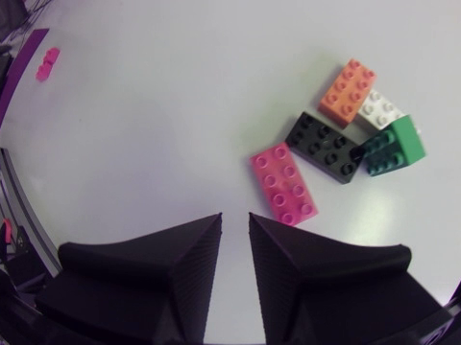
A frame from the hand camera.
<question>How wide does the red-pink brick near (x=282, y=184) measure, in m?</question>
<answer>0.032</answer>
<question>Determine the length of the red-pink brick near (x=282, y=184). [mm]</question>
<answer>62</answer>
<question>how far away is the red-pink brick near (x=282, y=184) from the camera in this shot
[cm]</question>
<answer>16.5</answer>
